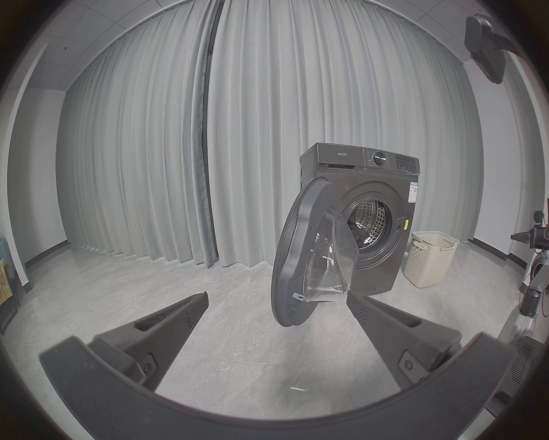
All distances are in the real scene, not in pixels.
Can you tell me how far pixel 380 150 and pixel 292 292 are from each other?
690mm

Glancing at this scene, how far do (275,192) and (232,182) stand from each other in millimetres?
315

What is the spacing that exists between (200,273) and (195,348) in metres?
0.629

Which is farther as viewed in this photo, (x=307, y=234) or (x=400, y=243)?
(x=400, y=243)

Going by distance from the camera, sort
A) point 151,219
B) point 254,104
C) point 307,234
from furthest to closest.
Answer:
point 151,219 > point 254,104 > point 307,234

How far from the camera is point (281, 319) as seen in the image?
0.972ft

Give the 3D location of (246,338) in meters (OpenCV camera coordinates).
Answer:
(-0.129, 0.559, 0.578)

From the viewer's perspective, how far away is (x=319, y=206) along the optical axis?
32.6 cm

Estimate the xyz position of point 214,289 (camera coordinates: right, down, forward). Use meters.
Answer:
(-0.401, 0.468, 0.909)

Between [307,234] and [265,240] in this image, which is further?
[265,240]

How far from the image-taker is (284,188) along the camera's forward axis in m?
1.075

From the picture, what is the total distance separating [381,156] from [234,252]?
3.823ft

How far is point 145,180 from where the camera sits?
3.252 ft

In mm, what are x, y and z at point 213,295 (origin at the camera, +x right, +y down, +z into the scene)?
(-385, 484, 854)

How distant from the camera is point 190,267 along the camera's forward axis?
1.139 meters

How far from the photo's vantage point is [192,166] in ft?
2.948

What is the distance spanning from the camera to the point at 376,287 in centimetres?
74.8

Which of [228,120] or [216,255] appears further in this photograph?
[216,255]

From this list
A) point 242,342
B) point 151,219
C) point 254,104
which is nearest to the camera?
point 242,342

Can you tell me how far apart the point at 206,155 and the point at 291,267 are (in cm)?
102.0

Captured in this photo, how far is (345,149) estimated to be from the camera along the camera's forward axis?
21.53 inches

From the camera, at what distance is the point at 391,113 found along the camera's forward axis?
2.706 feet

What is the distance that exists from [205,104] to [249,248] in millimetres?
1145
